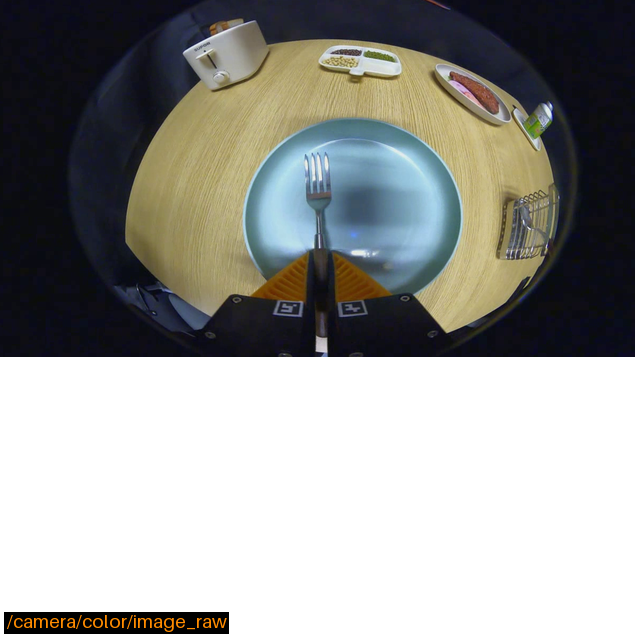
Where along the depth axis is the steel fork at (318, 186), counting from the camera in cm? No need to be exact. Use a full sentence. The distance from the camera to the steel fork at (318, 186) is 16 centimetres.
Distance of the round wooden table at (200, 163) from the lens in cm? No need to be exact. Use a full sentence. The round wooden table at (200, 163) lies at roughly 21 centimetres from the camera.
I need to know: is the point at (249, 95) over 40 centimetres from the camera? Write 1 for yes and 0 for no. 0
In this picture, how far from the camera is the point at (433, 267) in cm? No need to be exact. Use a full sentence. Measured from the camera, the point at (433, 267) is 11 centimetres away.
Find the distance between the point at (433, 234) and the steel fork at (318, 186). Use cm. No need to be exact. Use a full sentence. In the real scene, the point at (433, 234) and the steel fork at (318, 186) are separated by 12 centimetres, point to point.
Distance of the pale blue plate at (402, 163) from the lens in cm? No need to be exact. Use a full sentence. The scene depth at the pale blue plate at (402, 163) is 16 centimetres.
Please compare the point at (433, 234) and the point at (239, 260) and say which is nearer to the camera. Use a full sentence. Comparing how far the point at (433, 234) and the point at (239, 260) are from the camera, the nearer is the point at (433, 234).
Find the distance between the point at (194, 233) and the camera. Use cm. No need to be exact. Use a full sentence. The camera is separated from the point at (194, 233) by 16 centimetres.
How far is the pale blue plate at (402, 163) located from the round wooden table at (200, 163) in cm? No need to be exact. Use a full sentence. The distance from the pale blue plate at (402, 163) to the round wooden table at (200, 163) is 26 centimetres.
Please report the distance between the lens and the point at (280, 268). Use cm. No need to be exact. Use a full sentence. Looking through the camera, the point at (280, 268) is about 13 centimetres away.
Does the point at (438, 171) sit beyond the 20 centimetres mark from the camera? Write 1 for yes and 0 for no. 0
